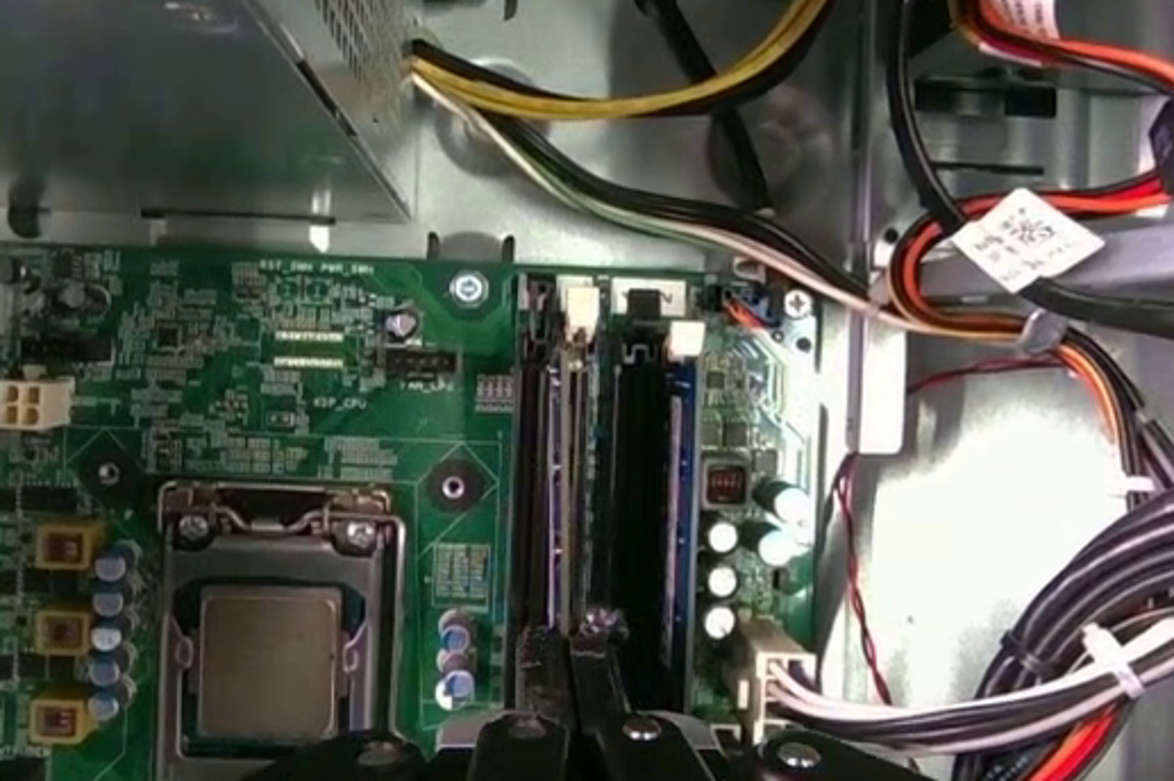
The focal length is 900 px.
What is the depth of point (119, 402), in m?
0.196
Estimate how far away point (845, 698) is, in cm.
20.9
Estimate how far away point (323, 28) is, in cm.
9.4
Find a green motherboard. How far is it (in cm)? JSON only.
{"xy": [309, 371], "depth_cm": 19.7}
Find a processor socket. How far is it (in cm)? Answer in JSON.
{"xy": [271, 657], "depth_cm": 19.0}
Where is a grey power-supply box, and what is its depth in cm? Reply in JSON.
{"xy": [62, 57], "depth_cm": 8.3}
